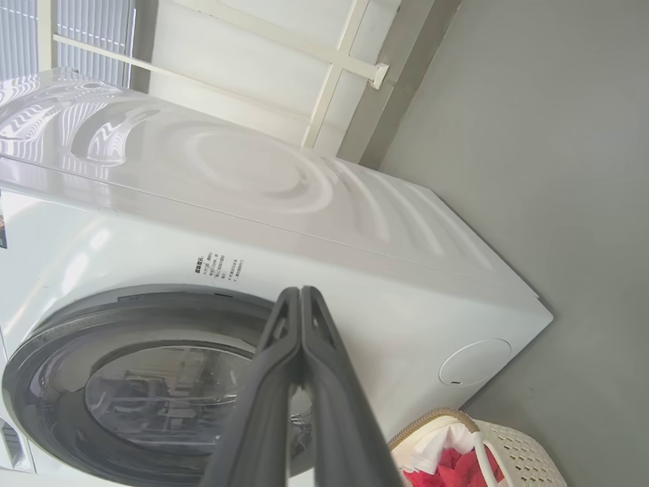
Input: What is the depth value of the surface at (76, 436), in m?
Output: Around 0.442 m.
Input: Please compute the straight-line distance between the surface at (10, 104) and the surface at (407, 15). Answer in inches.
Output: Around 45.3 in.
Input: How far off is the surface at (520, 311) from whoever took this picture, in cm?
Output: Around 47.4 cm.
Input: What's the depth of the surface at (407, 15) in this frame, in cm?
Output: Around 114.9 cm.
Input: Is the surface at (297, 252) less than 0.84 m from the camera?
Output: Yes.
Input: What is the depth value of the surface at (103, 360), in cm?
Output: Around 40.0 cm.
